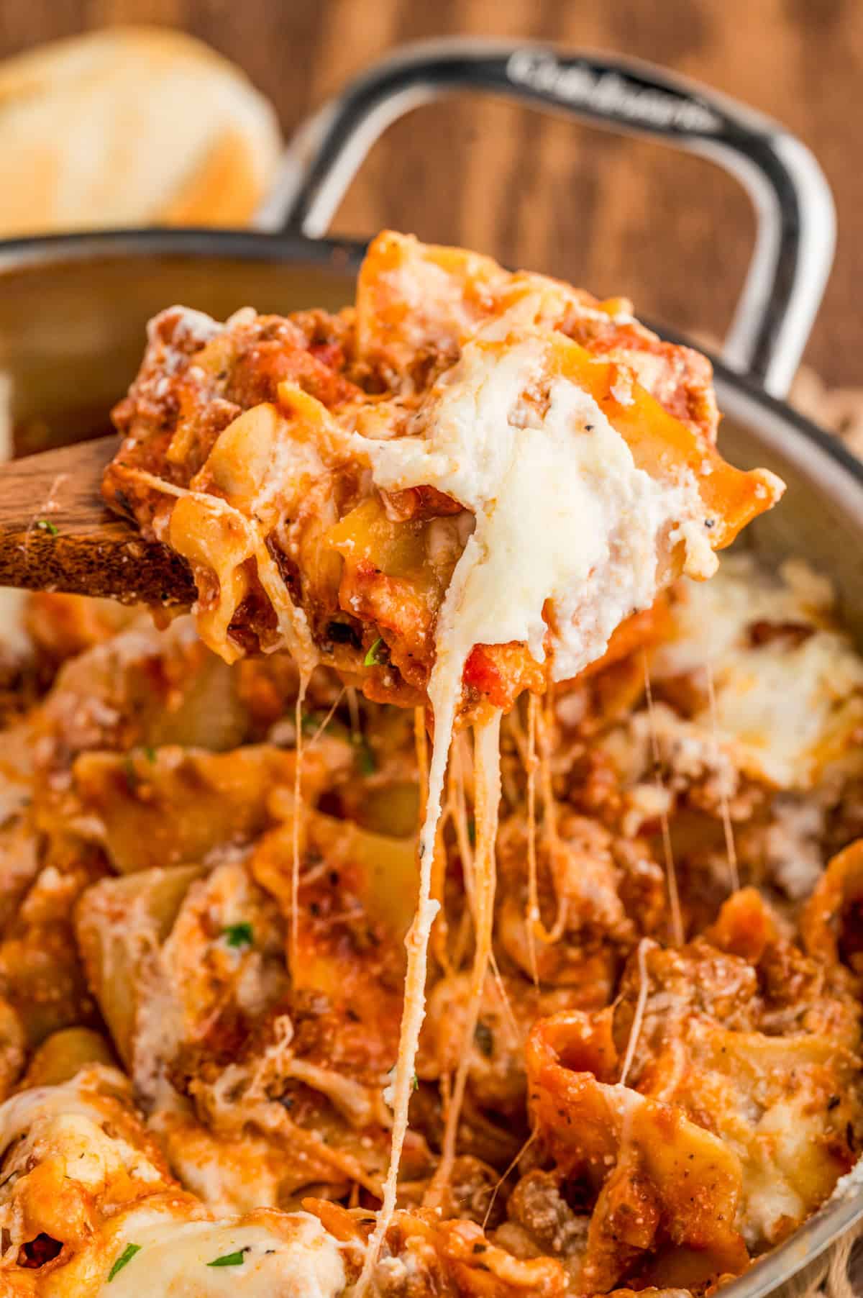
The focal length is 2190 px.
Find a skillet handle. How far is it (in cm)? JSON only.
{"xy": [608, 108], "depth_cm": 45.3}
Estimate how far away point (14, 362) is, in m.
0.448
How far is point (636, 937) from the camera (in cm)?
38.3
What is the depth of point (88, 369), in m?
0.451
